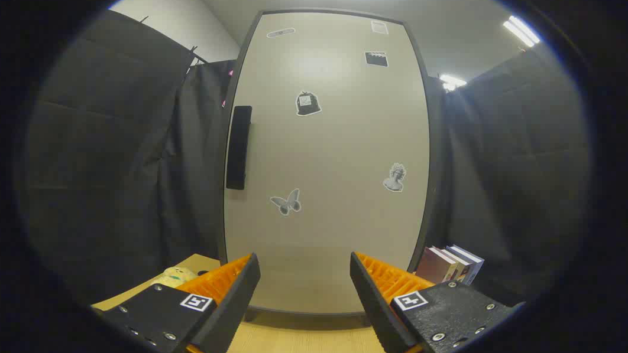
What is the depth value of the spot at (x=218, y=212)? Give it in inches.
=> 12 in, roughly.
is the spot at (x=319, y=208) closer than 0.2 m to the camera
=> No
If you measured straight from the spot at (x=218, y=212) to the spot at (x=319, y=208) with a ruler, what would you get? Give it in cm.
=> Looks like 17 cm.
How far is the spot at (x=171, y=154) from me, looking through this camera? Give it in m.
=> The spot at (x=171, y=154) sits about 0.91 m away.
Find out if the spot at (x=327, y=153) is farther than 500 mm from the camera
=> No
